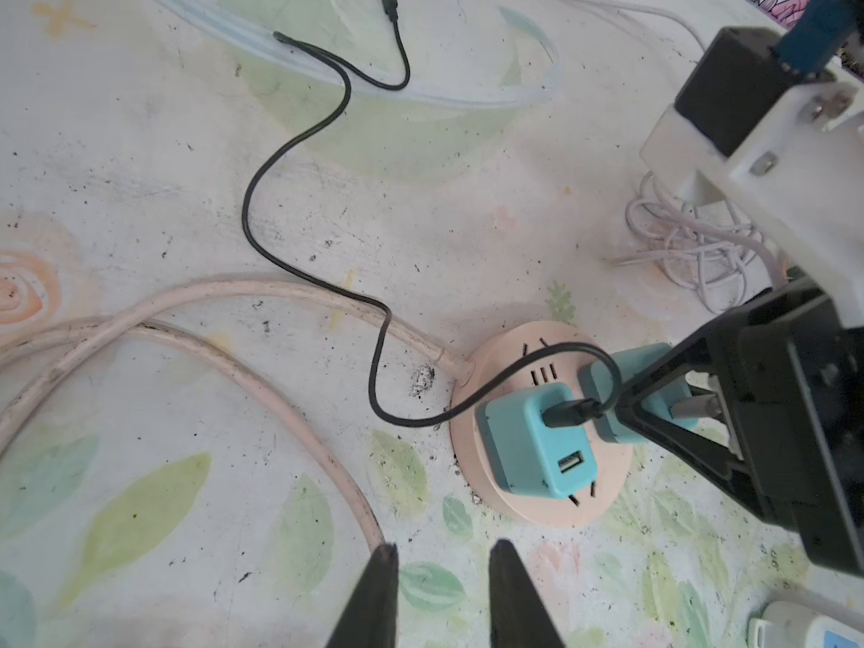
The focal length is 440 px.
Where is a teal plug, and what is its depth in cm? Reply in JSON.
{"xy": [541, 458], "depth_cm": 18.1}
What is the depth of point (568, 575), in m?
0.242
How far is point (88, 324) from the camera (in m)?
0.187
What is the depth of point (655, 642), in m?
0.252
